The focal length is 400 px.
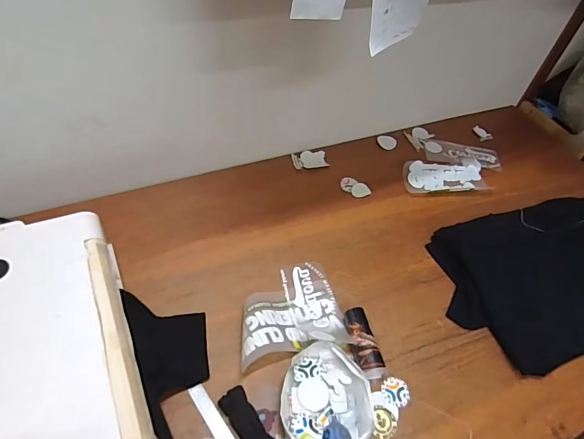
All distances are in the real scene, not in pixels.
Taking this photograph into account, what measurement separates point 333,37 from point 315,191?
0.432 m

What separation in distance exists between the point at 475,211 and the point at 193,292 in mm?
806

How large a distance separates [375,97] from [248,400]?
93.1 cm

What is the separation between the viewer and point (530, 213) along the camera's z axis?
106.2 cm

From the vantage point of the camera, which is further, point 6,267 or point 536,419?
point 536,419

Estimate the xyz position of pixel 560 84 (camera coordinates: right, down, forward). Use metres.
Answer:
(0.962, -0.481, 1.419)

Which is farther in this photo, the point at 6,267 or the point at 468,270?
the point at 468,270

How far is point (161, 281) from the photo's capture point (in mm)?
855

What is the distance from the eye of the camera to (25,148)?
2.843 ft

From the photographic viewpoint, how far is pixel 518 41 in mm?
1308

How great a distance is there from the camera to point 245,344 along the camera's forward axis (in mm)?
748

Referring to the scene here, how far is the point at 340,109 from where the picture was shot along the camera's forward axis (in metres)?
1.218

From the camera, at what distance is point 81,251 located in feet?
2.253

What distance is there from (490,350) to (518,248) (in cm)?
28.1

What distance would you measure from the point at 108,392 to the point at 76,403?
4.1 cm

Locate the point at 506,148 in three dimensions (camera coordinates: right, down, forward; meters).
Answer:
(0.728, -0.240, 1.342)

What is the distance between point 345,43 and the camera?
44.27 inches

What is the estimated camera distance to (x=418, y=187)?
3.778ft

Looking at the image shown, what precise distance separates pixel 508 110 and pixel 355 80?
661mm

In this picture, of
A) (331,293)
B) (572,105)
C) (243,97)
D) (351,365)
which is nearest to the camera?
(351,365)

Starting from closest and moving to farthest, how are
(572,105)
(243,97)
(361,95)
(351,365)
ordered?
(351,365)
(243,97)
(361,95)
(572,105)

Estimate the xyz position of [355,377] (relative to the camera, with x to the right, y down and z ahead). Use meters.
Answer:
(0.122, 0.302, 0.755)

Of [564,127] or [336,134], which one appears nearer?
[336,134]
